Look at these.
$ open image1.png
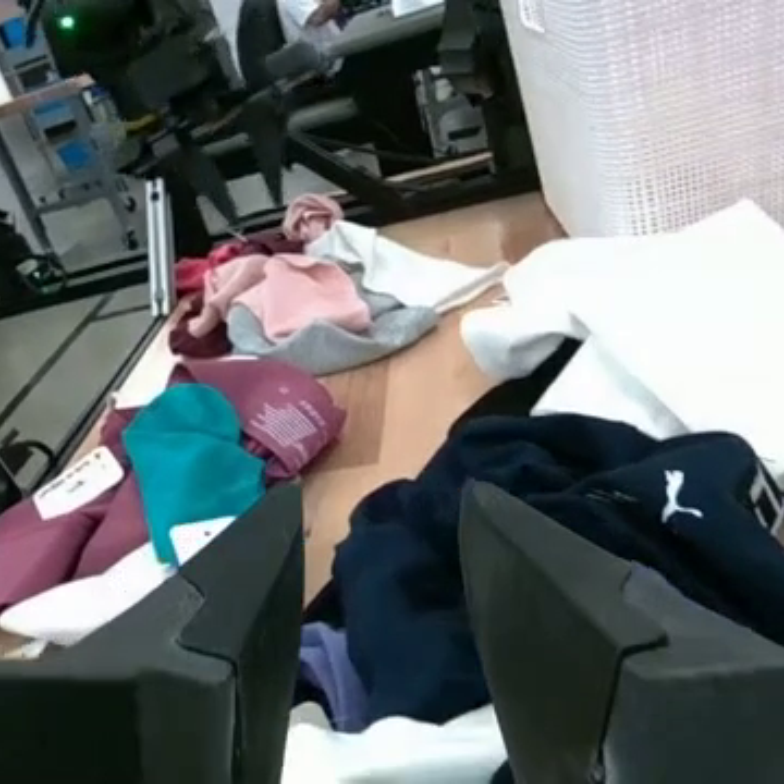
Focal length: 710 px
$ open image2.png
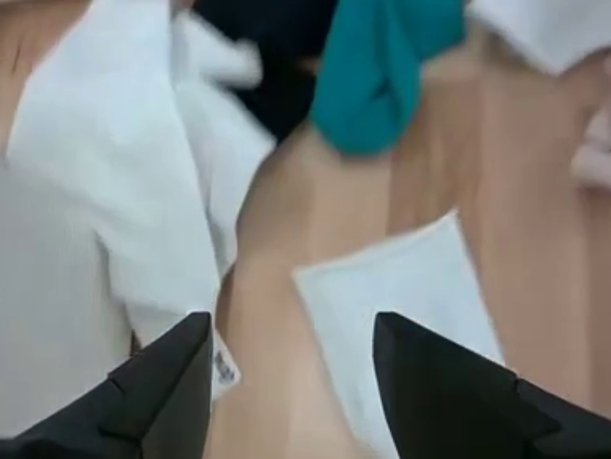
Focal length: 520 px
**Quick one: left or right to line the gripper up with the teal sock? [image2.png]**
Right.

